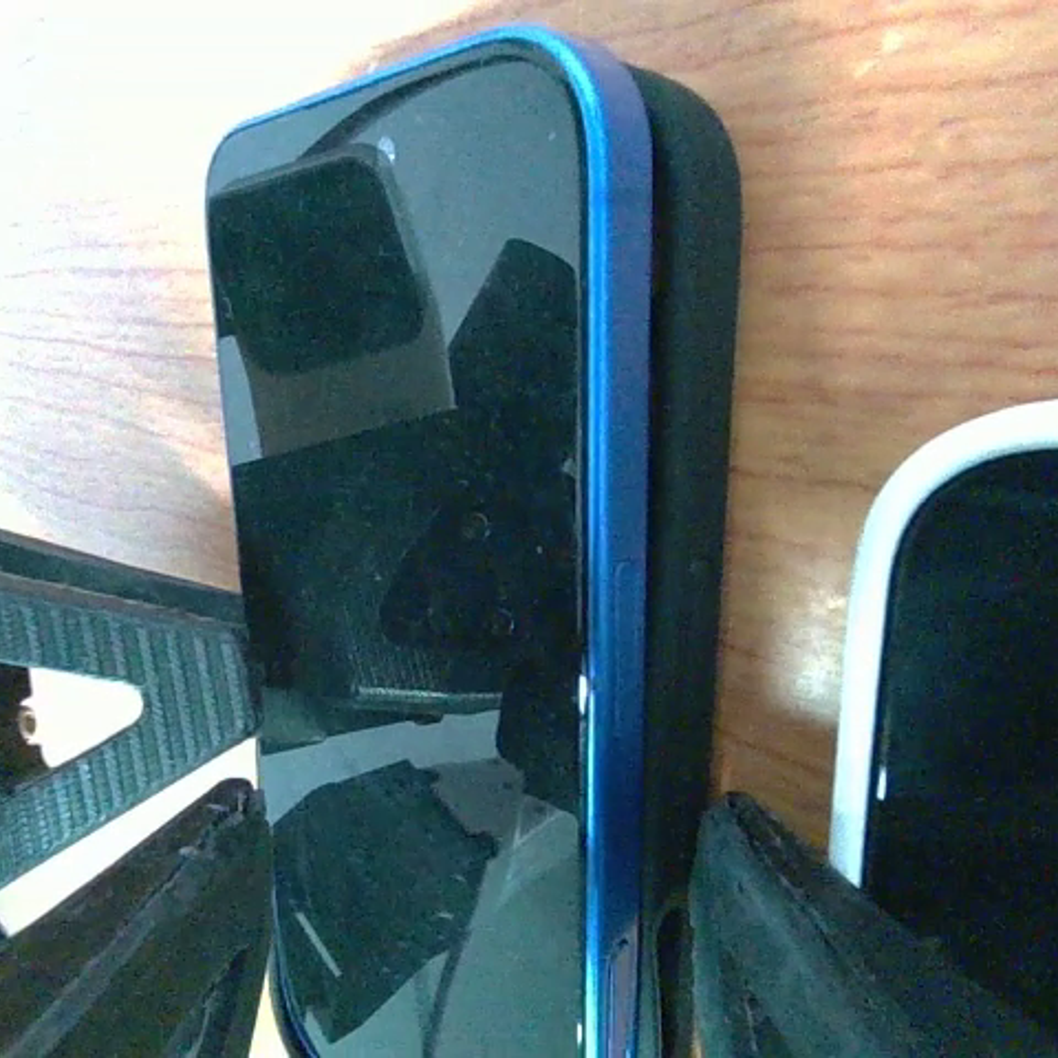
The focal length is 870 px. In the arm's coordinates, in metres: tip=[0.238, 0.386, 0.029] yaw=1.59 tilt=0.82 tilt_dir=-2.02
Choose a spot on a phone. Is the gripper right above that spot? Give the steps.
Phone: at (439, 254)
Spot straight below the gripper: (488, 818)
Offset right in the picture: about -0.004 m
Offset up in the picture: about 0.061 m
Picture right, in the arm's axes = (cos(yaw), sin(yaw)) = (cos(1.59), sin(1.59)) = (-0.019, 1.000)
Picture up, in the arm's axes = (-sin(yaw), cos(yaw)) = (-1.000, -0.019)
Move = offset right * picture right + offset up * picture up = -0.004 * (-0.019, 1.000) + 0.061 * (-1.000, -0.019) = (-0.061, -0.005) m
Target = tip + move = (0.238, 0.386) + (-0.061, -0.005) = (0.177, 0.381) m
Length of the move = sqrt((-0.061)^2 + (-0.005)^2) = 0.061 m
Lined up (within 0.02 m)? 0.061 >= 0.02, so no
